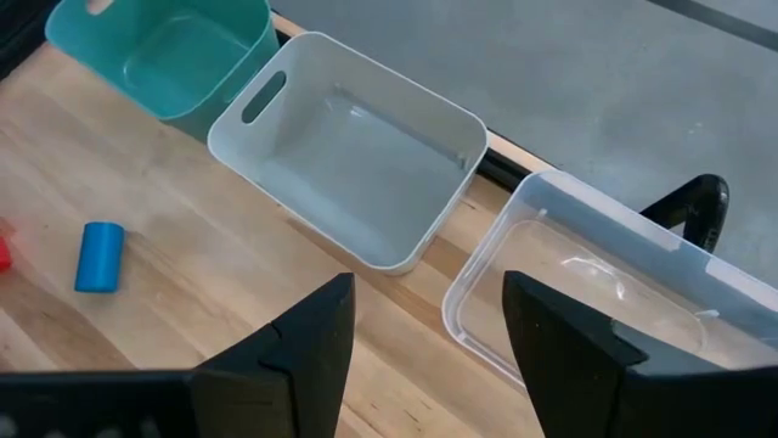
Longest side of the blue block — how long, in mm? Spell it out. sixty-two millimetres
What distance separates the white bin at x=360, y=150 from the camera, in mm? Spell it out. three hundred eighty-nine millimetres
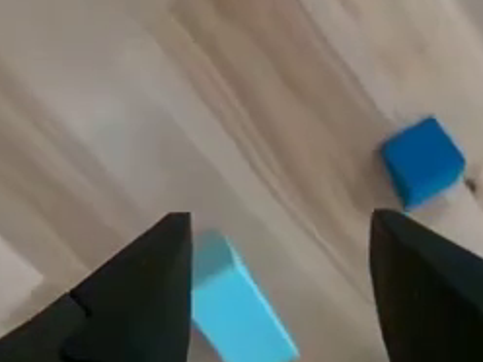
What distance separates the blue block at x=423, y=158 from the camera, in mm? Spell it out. two hundred ninety-seven millimetres
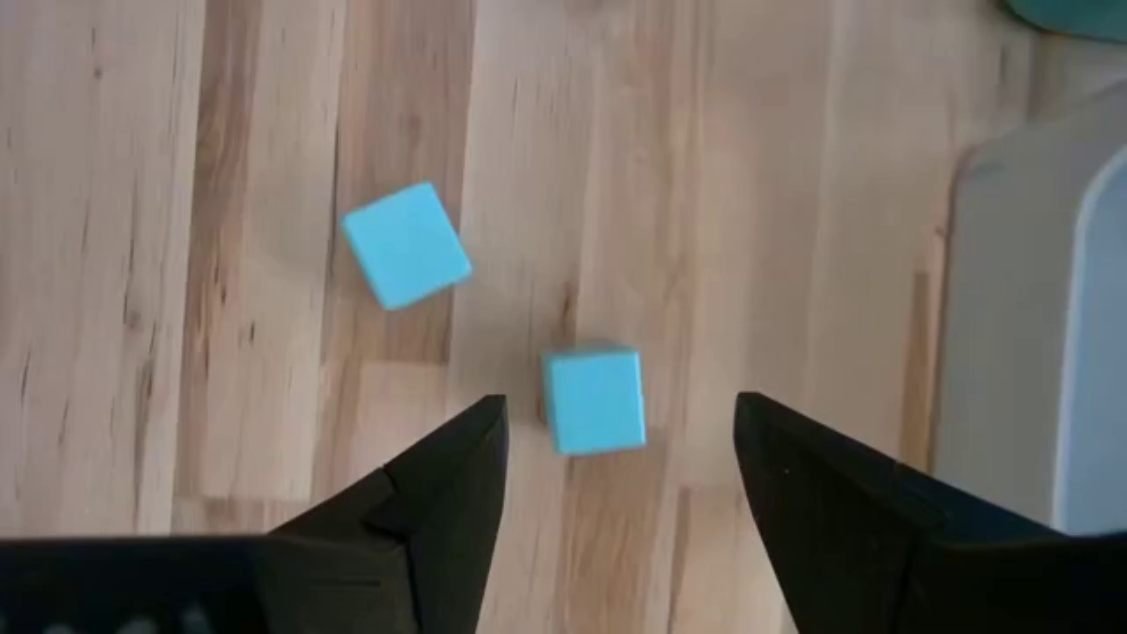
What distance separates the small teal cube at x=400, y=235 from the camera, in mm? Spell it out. one hundred sixty-eight millimetres
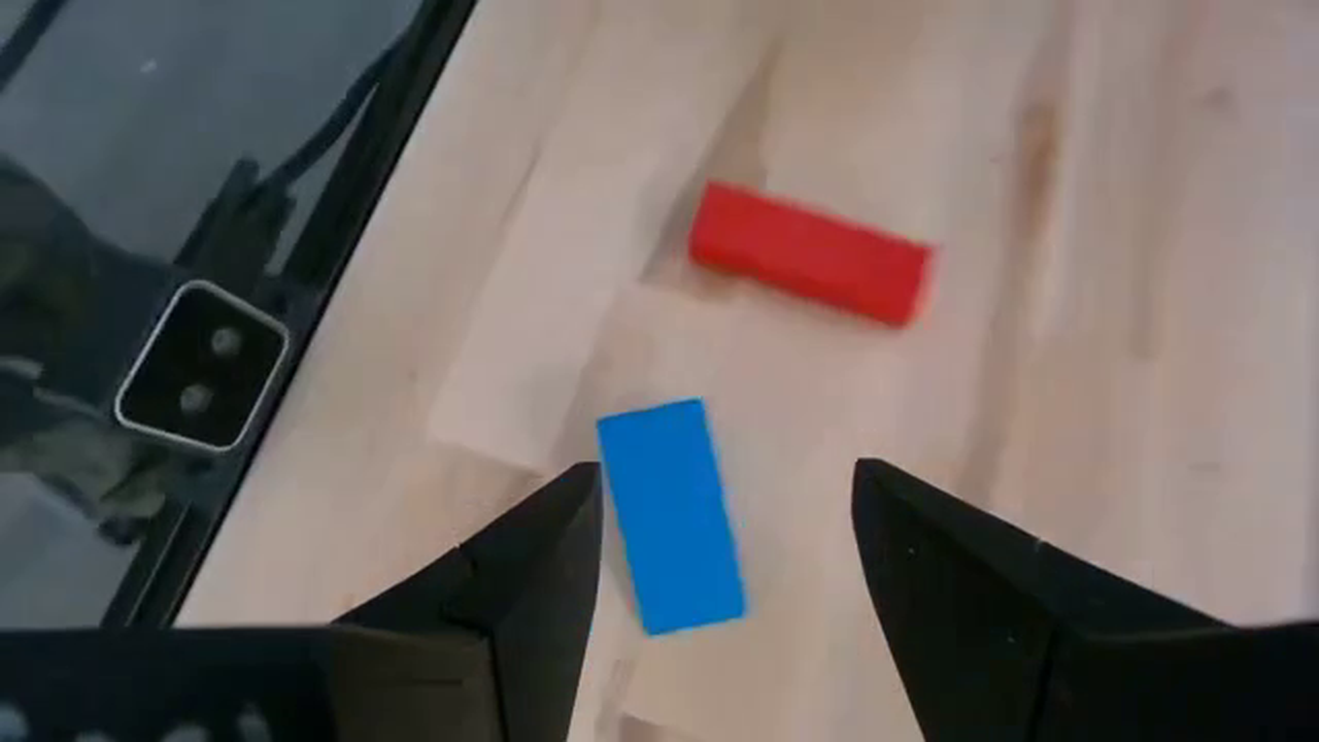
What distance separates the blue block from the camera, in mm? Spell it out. one hundred ninety-five millimetres
